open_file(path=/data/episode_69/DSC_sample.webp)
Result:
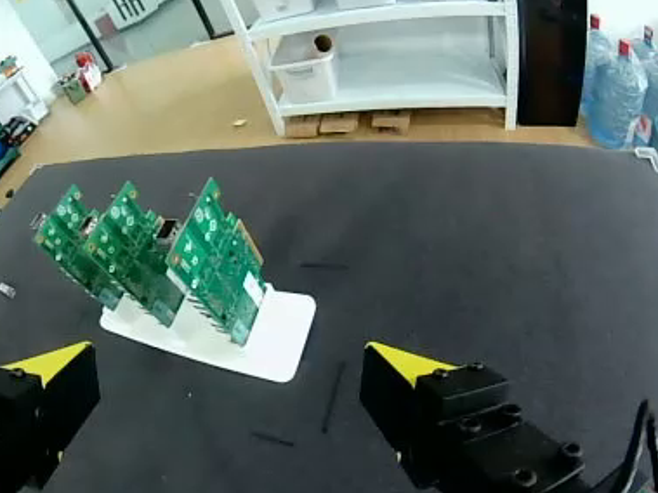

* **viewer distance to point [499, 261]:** 29.8 cm
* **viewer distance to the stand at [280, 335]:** 29.5 cm
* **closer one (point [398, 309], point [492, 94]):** Point [398, 309]
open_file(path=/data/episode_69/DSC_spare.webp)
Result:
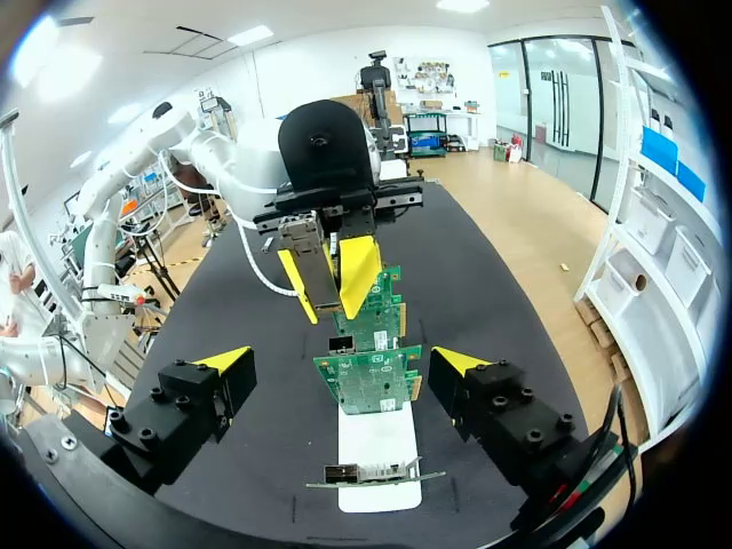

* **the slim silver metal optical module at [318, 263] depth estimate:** 9.6 cm
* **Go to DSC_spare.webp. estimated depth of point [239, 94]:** 281.3 cm
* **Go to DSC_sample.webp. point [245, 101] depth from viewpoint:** 203.4 cm
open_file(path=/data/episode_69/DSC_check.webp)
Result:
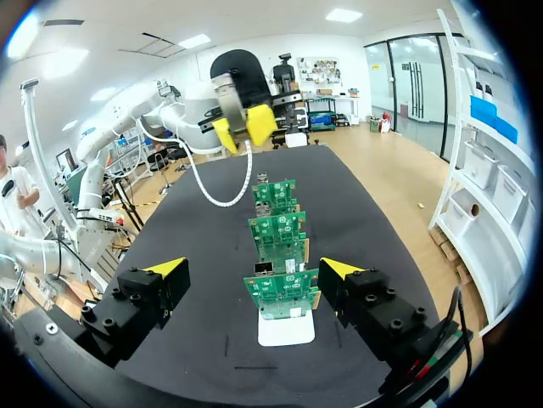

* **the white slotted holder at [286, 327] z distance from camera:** 20.2 cm
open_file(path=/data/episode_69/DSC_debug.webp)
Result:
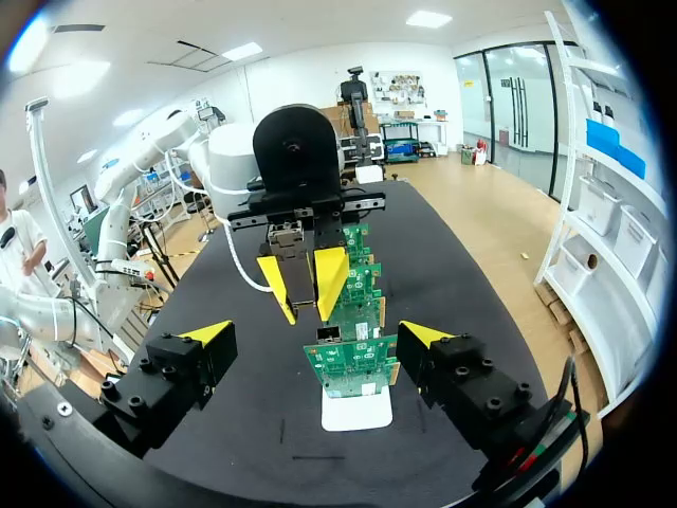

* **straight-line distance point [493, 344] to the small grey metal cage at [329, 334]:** 25.5 cm
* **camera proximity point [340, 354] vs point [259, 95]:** Point [340, 354]
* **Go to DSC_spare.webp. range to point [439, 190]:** 62.4 cm
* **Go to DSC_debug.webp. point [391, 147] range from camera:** 338.3 cm
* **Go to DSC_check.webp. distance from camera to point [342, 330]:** 18.1 cm
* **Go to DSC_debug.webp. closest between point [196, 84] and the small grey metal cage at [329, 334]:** The small grey metal cage at [329, 334]
